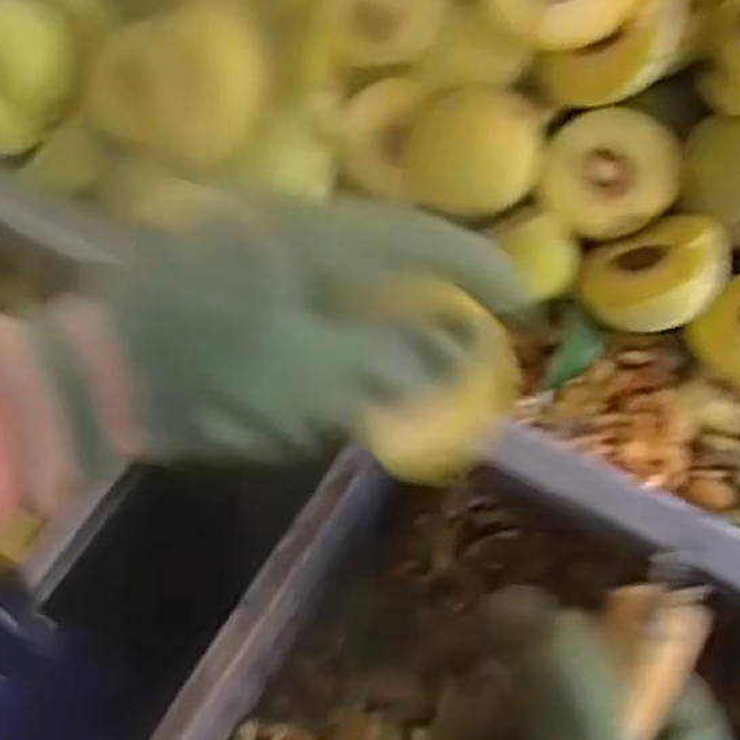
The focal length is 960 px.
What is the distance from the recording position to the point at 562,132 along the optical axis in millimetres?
450

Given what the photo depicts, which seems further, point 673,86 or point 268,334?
point 673,86

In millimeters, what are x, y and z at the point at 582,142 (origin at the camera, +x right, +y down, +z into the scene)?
(93, -100, 446)

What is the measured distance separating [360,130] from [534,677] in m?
0.279

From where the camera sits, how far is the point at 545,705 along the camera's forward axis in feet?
0.876

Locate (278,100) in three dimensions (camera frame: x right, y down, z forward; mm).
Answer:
(-40, -114, 417)

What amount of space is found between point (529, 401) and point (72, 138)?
0.233 meters

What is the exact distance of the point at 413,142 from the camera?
0.458 metres

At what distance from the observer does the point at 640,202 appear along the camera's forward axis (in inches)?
17.24

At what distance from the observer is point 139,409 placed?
253 mm

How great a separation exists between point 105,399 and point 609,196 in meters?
0.269

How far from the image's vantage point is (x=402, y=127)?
0.459 metres

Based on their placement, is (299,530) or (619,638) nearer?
(619,638)

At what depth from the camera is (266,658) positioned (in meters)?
0.551

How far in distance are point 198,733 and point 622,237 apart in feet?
1.076

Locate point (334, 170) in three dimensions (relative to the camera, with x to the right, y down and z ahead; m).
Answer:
(-0.017, -0.094, 0.465)

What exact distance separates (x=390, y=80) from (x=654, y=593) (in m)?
0.271

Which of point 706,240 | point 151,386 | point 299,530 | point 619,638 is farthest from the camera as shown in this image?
point 299,530

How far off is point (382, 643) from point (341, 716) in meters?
0.054

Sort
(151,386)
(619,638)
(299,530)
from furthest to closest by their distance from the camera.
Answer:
(299,530), (619,638), (151,386)

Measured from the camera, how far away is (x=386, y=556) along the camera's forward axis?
2.047 ft

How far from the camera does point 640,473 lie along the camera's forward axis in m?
0.406

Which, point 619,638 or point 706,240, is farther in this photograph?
point 706,240
